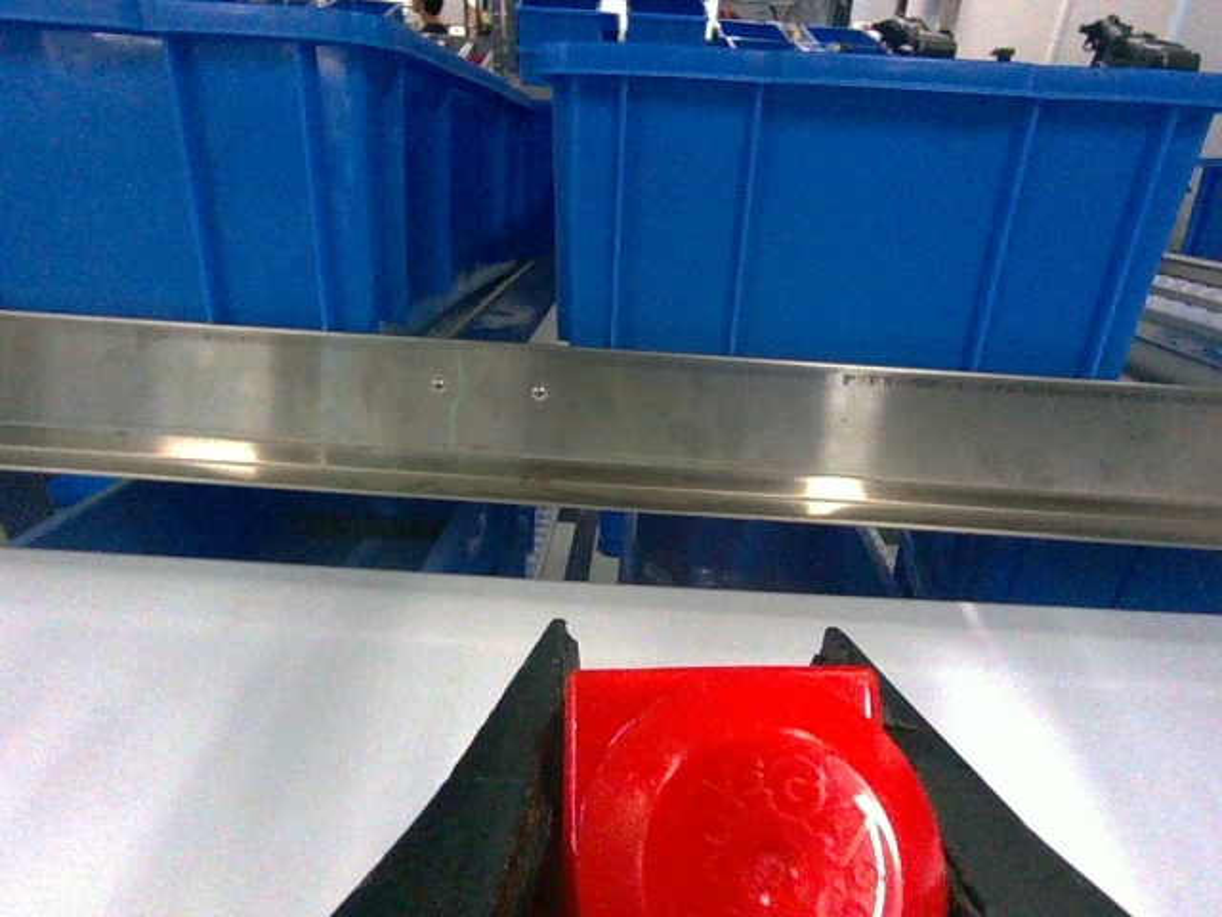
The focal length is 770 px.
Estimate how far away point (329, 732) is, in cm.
41.4
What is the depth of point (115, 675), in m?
0.44
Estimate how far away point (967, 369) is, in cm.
42.7
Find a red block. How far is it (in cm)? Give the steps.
Position in the image: (734, 795)
Edge pixels: (564, 790), (925, 790)
Span in the image = 925 − 564 = 361 px
Real span ≈ 3.2 cm
Distance from the camera = focal length × real span ÷ span in the image = 770 × 3.2 ÷ 361 = 6.8 cm
